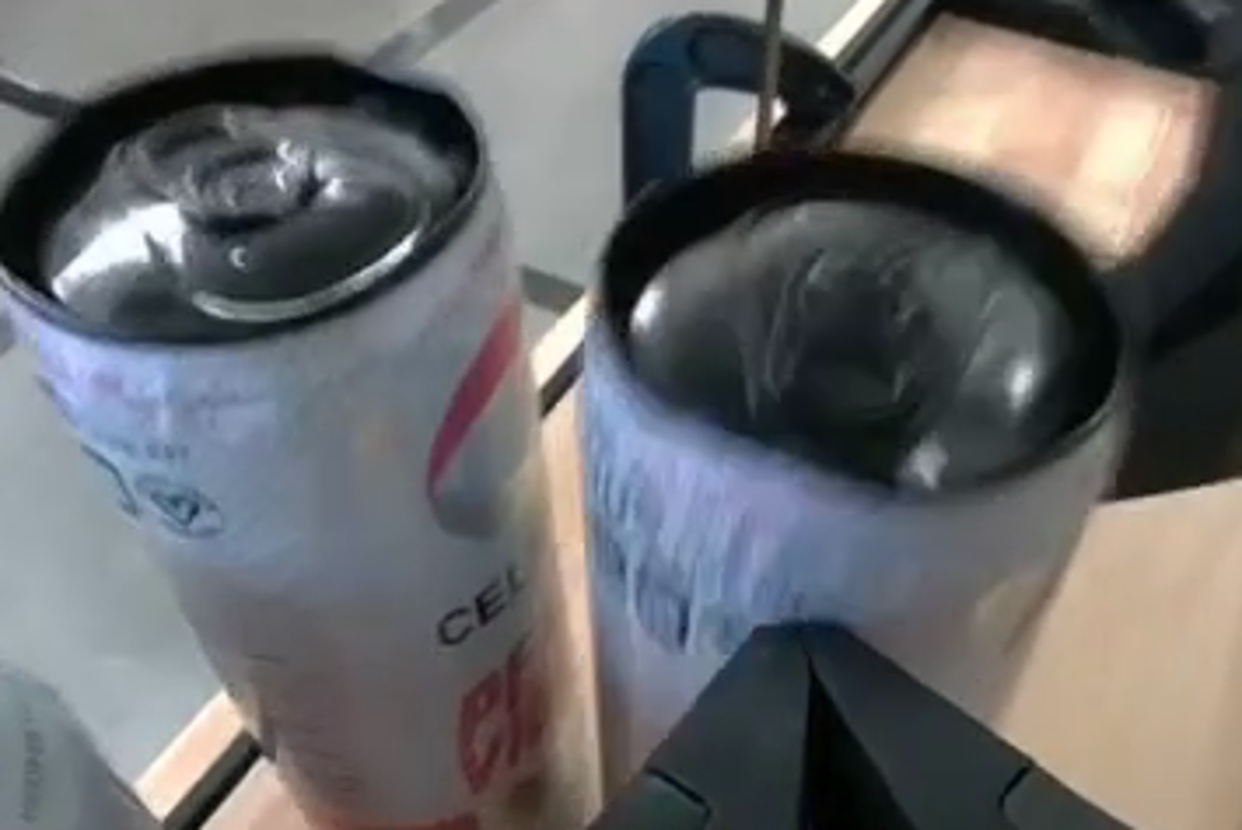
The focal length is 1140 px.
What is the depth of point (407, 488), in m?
0.133
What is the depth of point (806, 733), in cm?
8.2
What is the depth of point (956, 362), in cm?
11.4
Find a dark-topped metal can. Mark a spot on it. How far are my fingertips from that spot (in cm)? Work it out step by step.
Where the fingertips would meet: at (809, 682), depth ≈ 11.0 cm
Dark-topped metal can: at (250, 243), depth ≈ 11.7 cm
Forward = object depth - fingertip depth = 11.7 - 11.0 = 0.7 cm
Right of the fingertips ≈ -5.7 cm
Down from the fingertips ≈ -4.4 cm
Distance = √(forward² + right² + down²) = √(0.7² + (-5.7)² + (-4.4)²) = 7.2 cm
